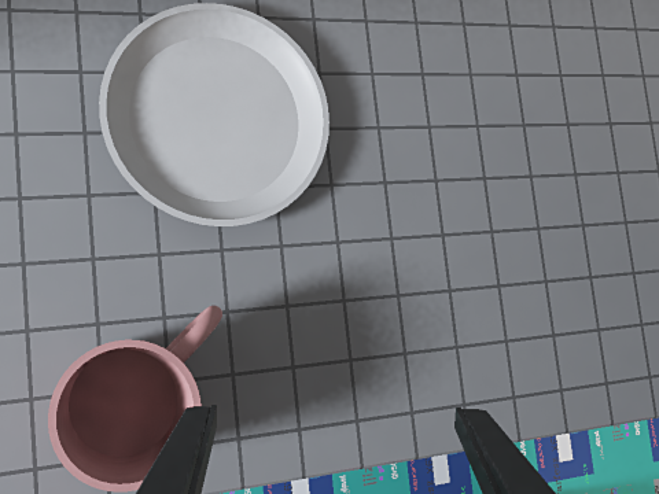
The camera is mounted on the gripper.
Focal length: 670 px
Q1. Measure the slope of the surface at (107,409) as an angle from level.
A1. About 0 degrees

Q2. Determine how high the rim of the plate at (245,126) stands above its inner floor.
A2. About 0.5 inches

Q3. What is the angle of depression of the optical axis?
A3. About 70 degrees

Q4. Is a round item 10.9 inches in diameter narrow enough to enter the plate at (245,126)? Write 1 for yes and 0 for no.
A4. 0

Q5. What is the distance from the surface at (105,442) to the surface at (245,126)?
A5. About 8.8 inches

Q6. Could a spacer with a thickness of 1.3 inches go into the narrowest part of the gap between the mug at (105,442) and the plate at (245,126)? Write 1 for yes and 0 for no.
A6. 1

